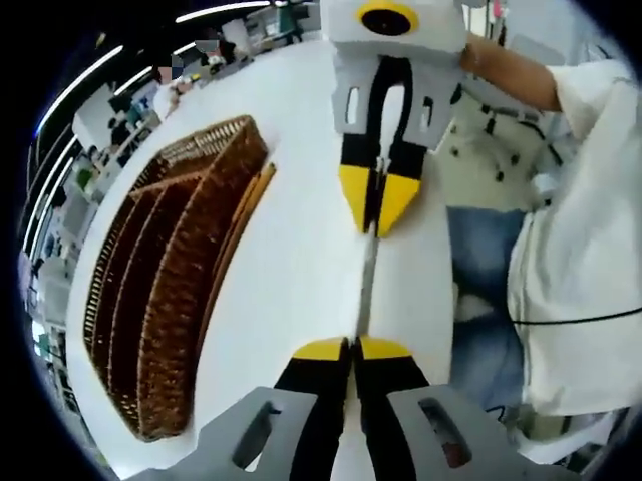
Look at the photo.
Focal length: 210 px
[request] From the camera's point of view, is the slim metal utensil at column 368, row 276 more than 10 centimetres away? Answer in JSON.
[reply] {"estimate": true}
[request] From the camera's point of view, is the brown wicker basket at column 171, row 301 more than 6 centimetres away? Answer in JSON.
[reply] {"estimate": true}
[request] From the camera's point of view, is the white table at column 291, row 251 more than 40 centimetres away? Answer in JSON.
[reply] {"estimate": false}
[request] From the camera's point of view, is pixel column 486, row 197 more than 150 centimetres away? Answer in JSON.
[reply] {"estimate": false}
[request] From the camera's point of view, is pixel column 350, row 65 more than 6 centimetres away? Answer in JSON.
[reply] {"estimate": true}
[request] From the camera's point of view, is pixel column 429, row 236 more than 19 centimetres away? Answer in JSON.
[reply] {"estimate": false}
